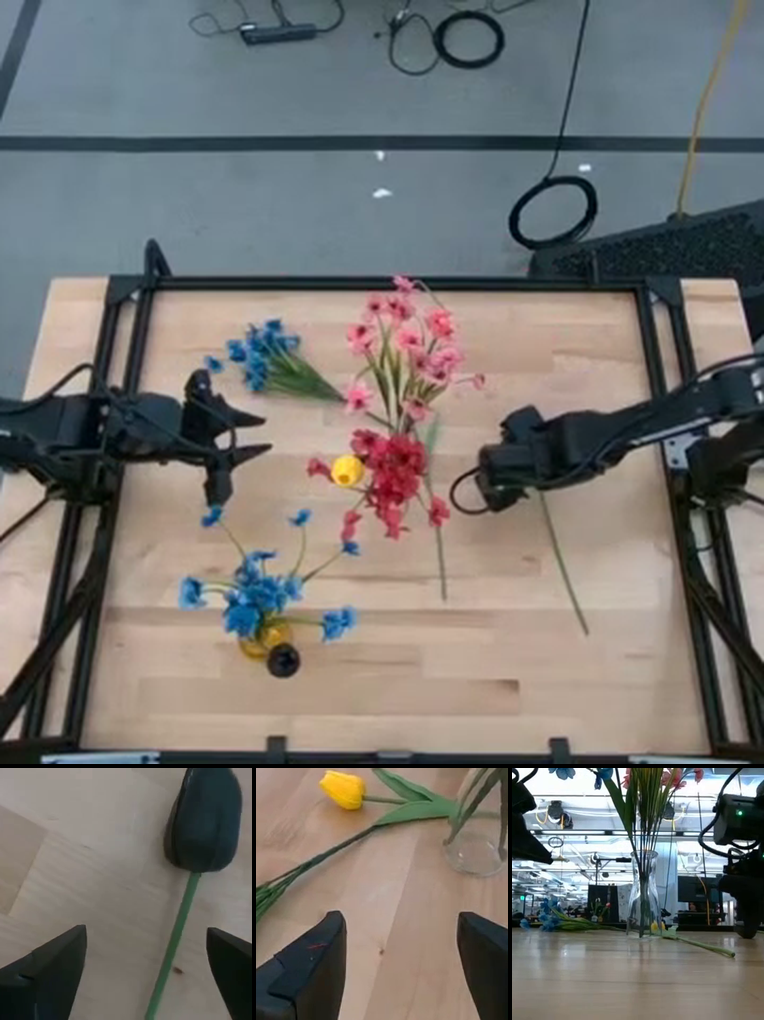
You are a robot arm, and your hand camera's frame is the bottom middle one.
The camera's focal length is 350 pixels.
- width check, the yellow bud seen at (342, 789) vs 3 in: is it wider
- no
